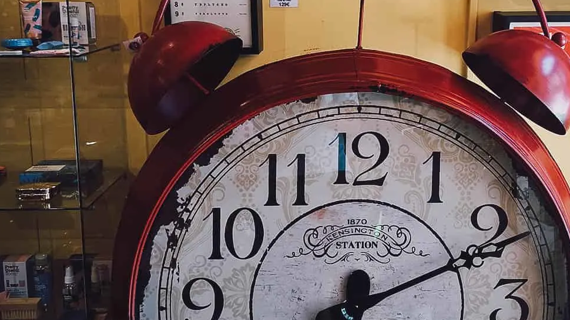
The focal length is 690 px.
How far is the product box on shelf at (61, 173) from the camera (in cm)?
167.6
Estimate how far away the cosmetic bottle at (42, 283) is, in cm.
174.0
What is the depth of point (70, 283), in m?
1.70
